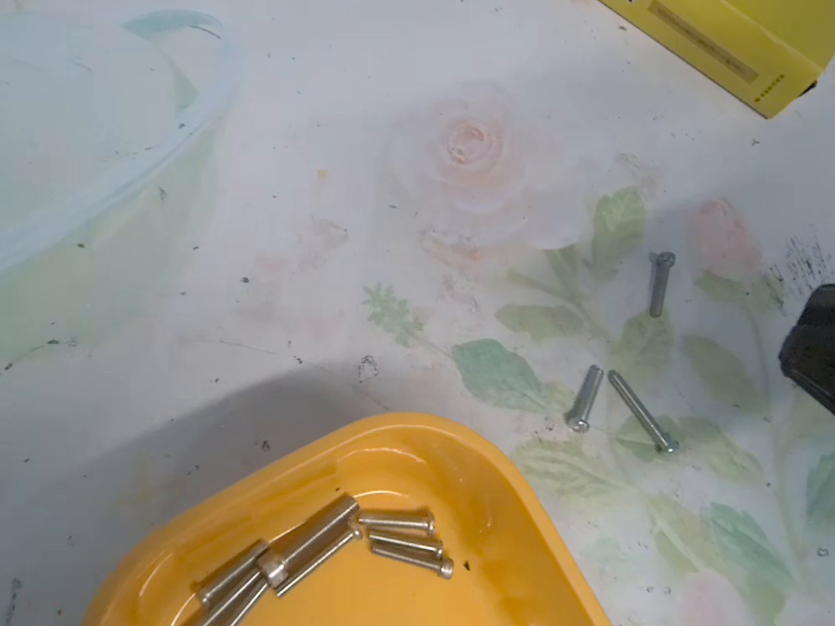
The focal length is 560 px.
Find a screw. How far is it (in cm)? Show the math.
Location: (578, 413)
Endpoints: (573, 430), (602, 370)
Apparent size = √((602 − 573)² + (430 − 370)²) = 67 px
Real size ≈ 3.4 cm
Depth = focal length × real size / apparent size = 560 × 3.4 / 67 = 28.4 cm
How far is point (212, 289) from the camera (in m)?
0.278
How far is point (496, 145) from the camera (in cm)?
32.6
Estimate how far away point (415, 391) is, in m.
0.275
